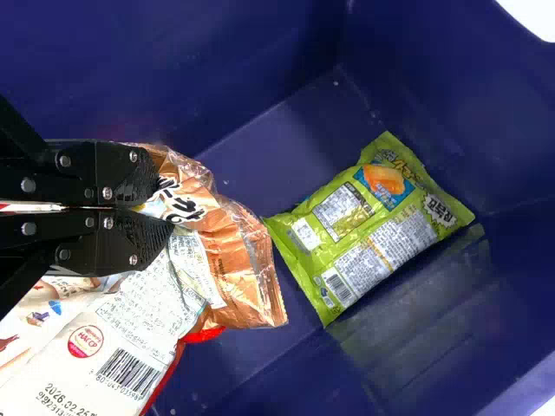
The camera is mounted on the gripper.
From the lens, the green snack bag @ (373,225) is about 25.9 cm away.
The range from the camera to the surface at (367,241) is 25.8 cm.
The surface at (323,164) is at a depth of 29.5 cm.
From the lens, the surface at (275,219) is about 27.6 cm away.
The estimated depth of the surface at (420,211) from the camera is 26.3 cm.
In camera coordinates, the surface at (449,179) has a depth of 27.2 cm.
